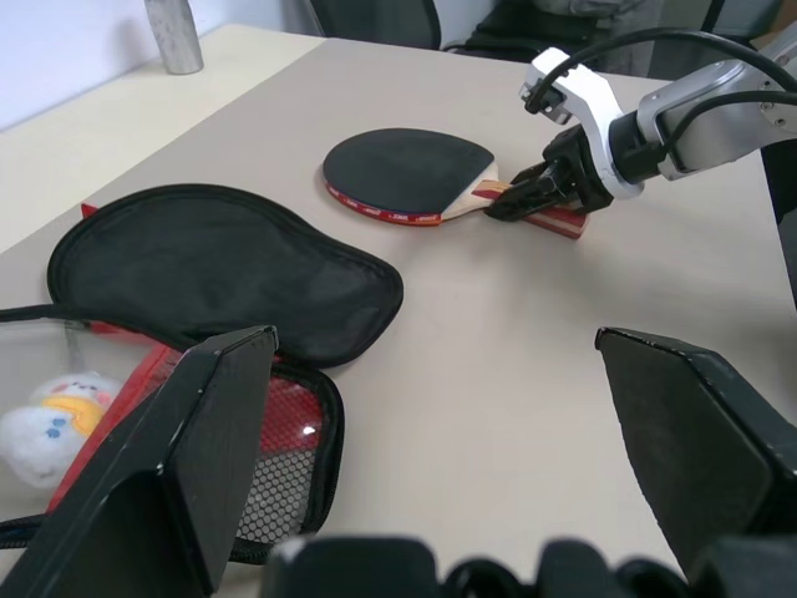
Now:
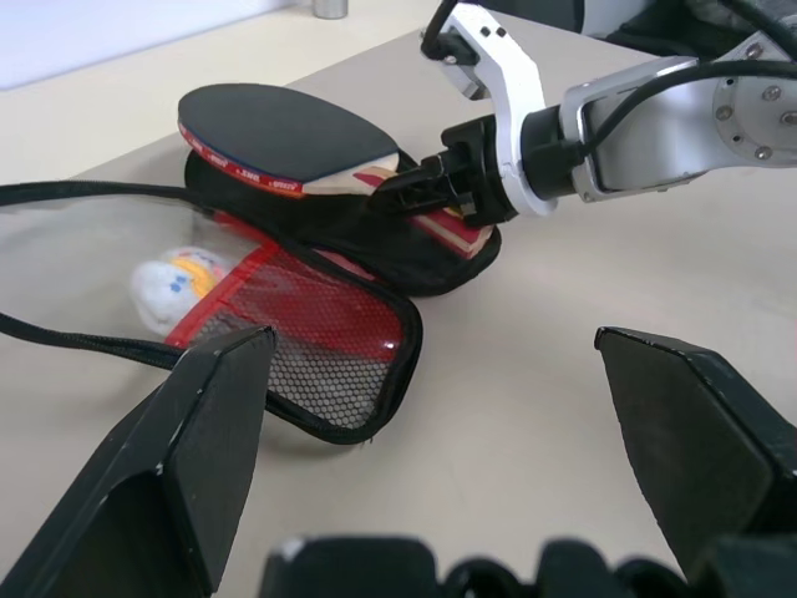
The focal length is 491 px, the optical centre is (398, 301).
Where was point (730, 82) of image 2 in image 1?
moved
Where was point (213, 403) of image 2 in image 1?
on the gripper
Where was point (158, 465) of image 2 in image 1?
on the gripper
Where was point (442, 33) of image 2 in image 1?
moved
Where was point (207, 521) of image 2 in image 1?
on the gripper
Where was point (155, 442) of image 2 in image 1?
on the gripper
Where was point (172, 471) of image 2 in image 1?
on the gripper
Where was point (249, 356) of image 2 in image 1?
on the gripper
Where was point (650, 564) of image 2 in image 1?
on the gripper
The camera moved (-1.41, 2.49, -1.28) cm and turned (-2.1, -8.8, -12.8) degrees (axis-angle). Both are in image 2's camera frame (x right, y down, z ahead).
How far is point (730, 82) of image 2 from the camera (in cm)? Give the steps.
In image 1: it moved, so can't triangulate
Depth by eye ≈ 19.8 cm
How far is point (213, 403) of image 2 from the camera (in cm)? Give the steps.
In image 1: it moves with the camera, so can't triangulate
Depth by eye ≈ 6.9 cm
